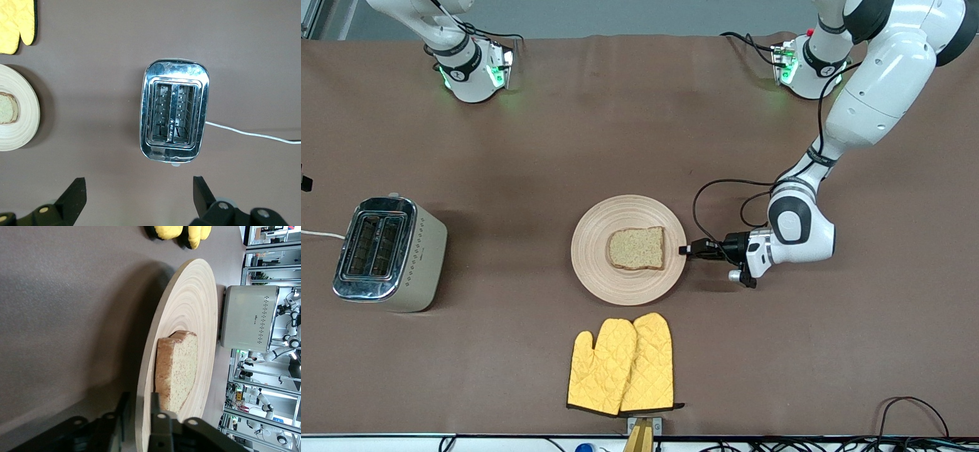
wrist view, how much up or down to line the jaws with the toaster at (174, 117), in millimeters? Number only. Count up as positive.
20

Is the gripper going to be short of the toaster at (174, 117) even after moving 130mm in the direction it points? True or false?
true

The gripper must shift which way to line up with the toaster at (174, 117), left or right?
right

